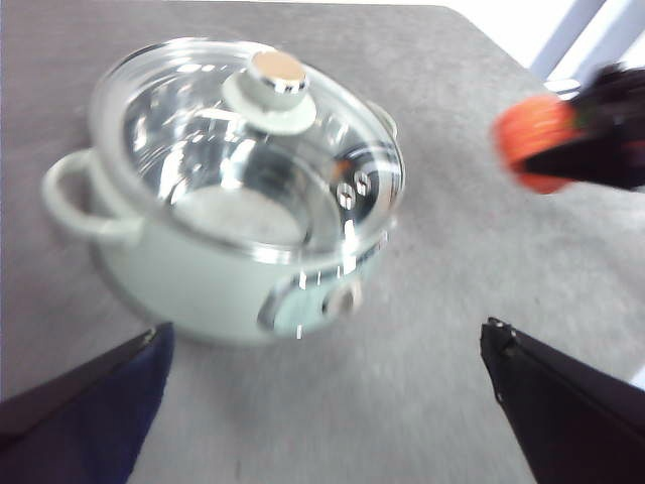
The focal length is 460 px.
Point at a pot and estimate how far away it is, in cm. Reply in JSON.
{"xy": [245, 178], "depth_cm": 48.7}
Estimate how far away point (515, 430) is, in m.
0.12
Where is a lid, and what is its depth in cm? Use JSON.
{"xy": [229, 140], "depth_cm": 45.0}
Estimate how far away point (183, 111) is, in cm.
40.1
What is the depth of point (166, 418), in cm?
34.7
